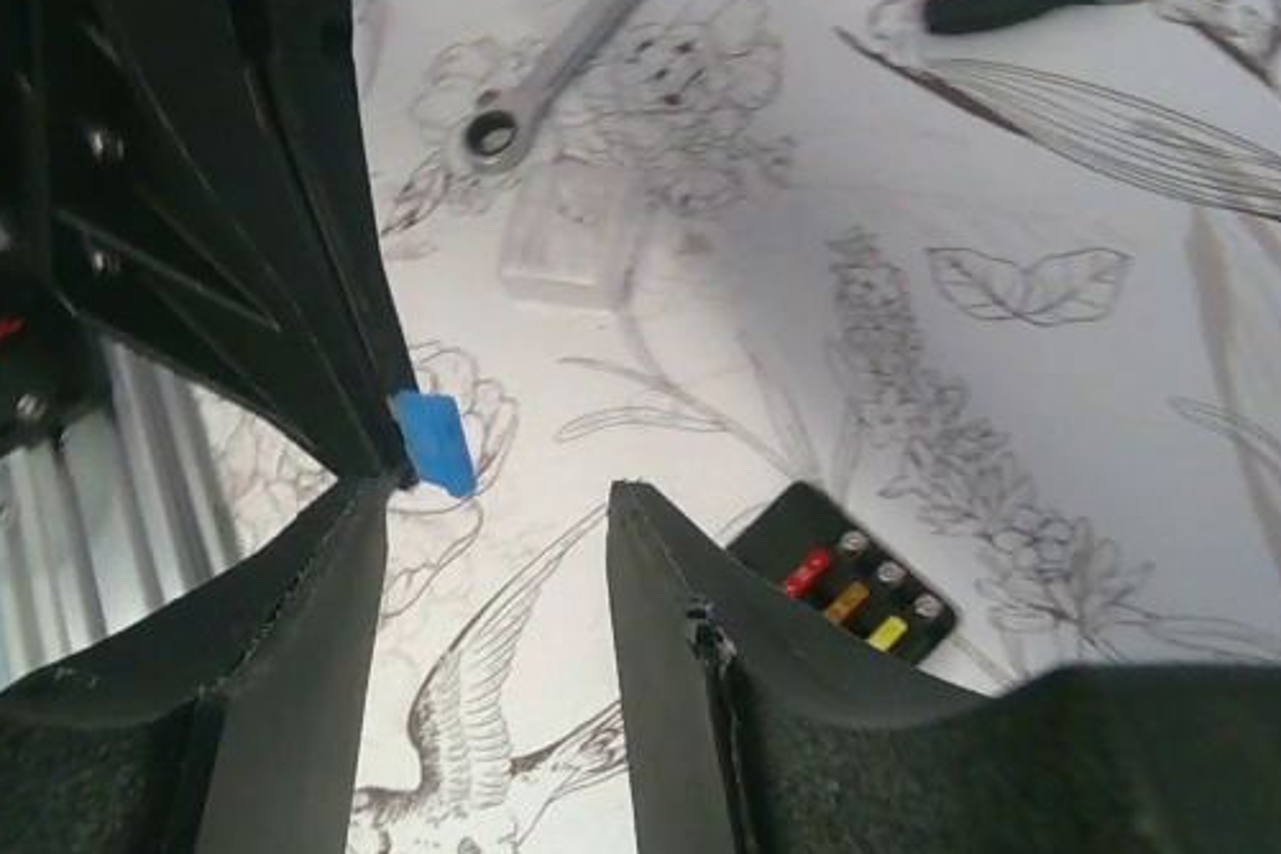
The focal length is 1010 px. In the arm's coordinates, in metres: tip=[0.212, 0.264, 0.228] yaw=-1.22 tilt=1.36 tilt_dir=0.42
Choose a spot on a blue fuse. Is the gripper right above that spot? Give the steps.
Blue fuse: at (430, 418)
Spot straight below the gripper: (692, 719)
Gap right in the picture ≈ -0.014 m
Gap up in the picture ≈ 0.022 m
Picture right, in the arm's axes = (cos(yaw), sin(yaw)) = (cos(-1.22), sin(-1.22)) = (0.344, -0.939)
Picture up, in the arm's axes = (-sin(yaw), cos(yaw)) = (0.939, 0.344)
Move = gap right * picture right + gap up * picture up = -0.014 * (0.344, -0.939) + 0.022 * (0.939, 0.344) = (0.016, 0.021) m
New position = tip + move = (0.212, 0.264) + (0.016, 0.021) = (0.228, 0.285) m
Distance to move = sqrt(0.016^2 + 0.021^2) = 0.026 m
Lined up (within 0.02 m)? 0.026 >= 0.02, so no
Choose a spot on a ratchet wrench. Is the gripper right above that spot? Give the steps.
Ratchet wrench: at (497, 136)
Spot straight below the gripper: (692, 719)
Gap right in the picture ≈ -0.069 m
Gap up in the picture ≈ 0.264 m
Picture right, in the arm's axes = (cos(yaw), sin(yaw)) = (cos(-1.22), sin(-1.22)) = (0.344, -0.939)
Picture up, in the arm's axes = (-sin(yaw), cos(yaw)) = (0.939, 0.344)
Move = gap right * picture right + gap up * picture up = -0.069 * (0.344, -0.939) + 0.264 * (0.939, 0.344) = (0.224, 0.156) m
New position = tip + move = (0.212, 0.264) + (0.224, 0.156) = (0.436, 0.420) m
Distance to move = sqrt(0.224^2 + 0.156^2) = 0.273 m
Lined up (within 0.02 m)? 0.273 >= 0.02, so no
